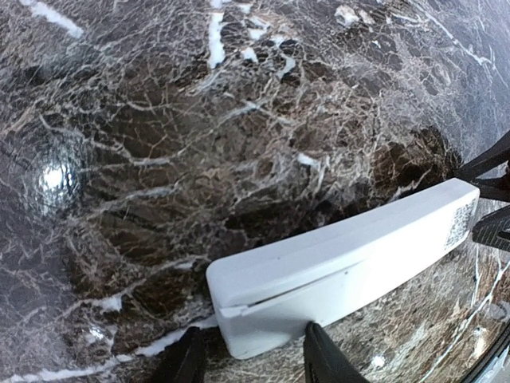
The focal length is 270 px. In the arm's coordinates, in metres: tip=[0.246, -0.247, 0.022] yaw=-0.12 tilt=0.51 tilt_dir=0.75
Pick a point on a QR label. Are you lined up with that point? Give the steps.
QR label: at (459, 229)
Going straight down, the gripper lands at: (254, 337)
Error right in the image ≈ 0.114 m
Error up in the image ≈ 0.032 m
Image right, in the arm's axes = (cos(yaw), sin(yaw)) = (cos(-0.12), sin(-0.12)) = (0.993, -0.120)
Image up, in the arm's axes = (-sin(yaw), cos(yaw)) = (0.120, 0.993)
Move = error right × image right + error up × image up = 0.114 × (0.993, -0.120) + 0.032 × (0.120, 0.993) = (0.117, 0.018) m
Target = tip + move = (0.246, -0.247) + (0.117, 0.018) = (0.363, -0.229) m
Length of the move = √(0.117² + 0.018²) = 0.118 m
Lined up (within 0.02 m)? 0.118 ≥ 0.02, so no
